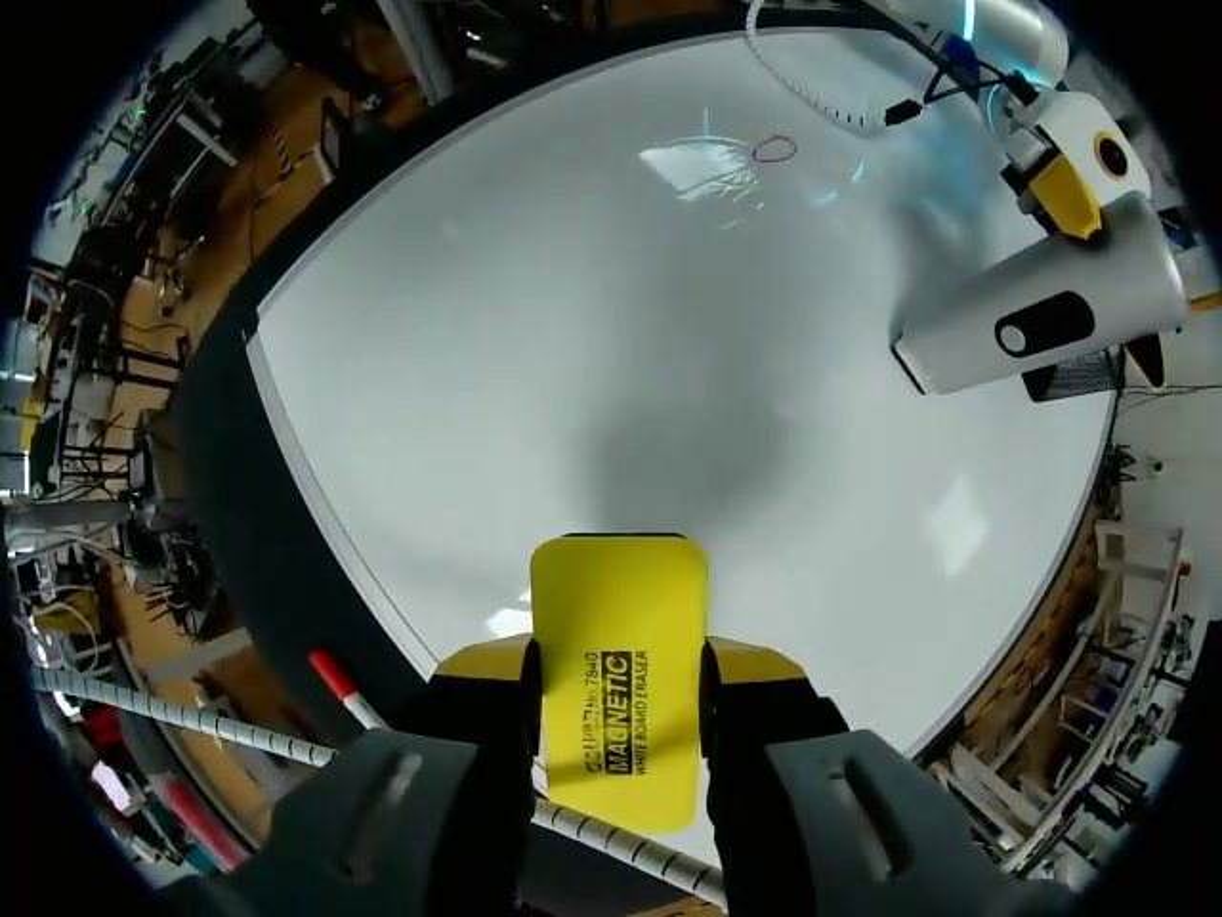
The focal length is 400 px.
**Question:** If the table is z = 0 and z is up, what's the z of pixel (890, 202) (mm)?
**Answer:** 0 mm

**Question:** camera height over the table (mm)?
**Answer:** 195 mm

